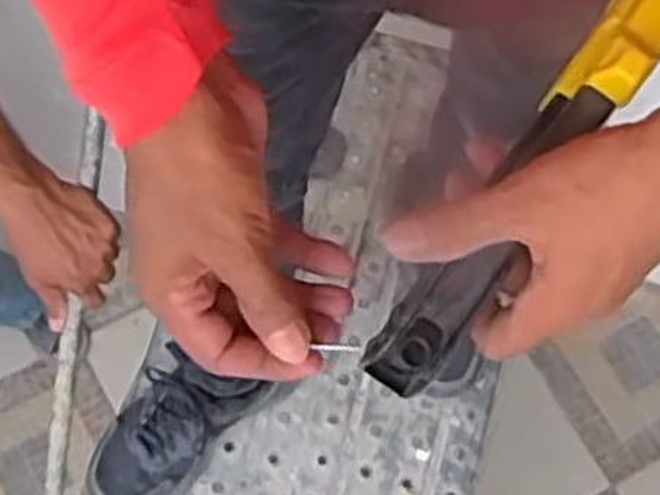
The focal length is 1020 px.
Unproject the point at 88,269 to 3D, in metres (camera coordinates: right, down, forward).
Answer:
(-0.227, 0.021, 0.950)

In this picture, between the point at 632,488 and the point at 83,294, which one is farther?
the point at 632,488

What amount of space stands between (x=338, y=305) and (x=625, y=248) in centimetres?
12.3

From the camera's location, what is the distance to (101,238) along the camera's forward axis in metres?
0.949

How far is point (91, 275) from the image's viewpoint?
3.134 ft

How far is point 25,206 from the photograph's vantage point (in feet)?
3.001

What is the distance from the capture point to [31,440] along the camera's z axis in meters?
2.049

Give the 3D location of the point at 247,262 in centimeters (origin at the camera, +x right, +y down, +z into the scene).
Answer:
(-3.4, 0.6, 41.3)

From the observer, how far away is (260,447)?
1178 mm

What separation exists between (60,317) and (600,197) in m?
0.707

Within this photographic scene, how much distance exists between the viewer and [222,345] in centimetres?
42.2

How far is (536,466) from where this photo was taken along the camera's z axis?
6.904 ft

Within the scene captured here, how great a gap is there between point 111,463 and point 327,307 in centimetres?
72.4

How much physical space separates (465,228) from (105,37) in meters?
0.154

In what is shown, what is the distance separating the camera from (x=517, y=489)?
208.5cm

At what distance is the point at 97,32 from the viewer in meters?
0.365

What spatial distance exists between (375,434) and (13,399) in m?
1.112

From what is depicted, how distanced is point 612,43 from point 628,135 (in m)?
0.071

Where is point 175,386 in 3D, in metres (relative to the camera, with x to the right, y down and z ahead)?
(-0.165, 0.148, 1.073)
